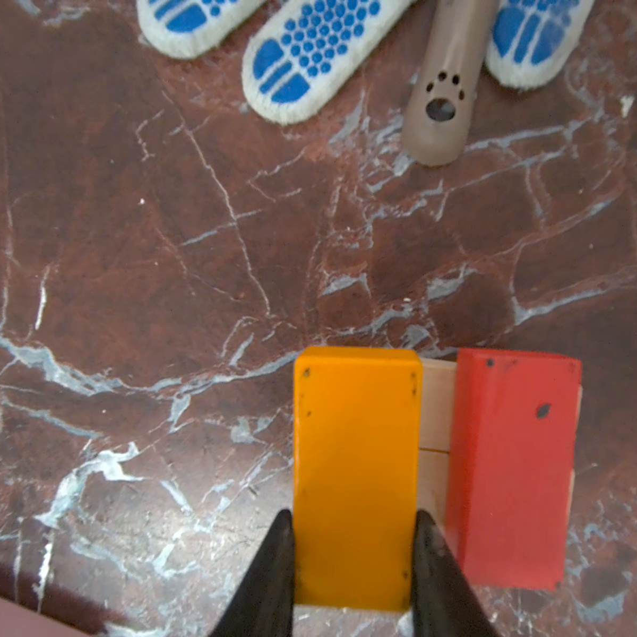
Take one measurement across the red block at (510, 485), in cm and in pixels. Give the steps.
True span ≈ 6.2 cm
Opposite edges: (502, 587), (521, 352)
Span in the image = √((521 − 502)² + (587 − 352)²) = 236 px
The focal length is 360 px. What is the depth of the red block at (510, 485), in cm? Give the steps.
Depth = focal length × true span / span in the image = 360 × 6.2 / 236 = 9.5 cm
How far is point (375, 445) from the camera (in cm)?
8.1
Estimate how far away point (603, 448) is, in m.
0.127
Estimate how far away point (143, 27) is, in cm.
11.5
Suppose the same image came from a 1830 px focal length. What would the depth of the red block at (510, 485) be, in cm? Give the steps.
Depth = focal length × true span / span in the image = 1830 × 6.2 / 236 = 48.1 cm
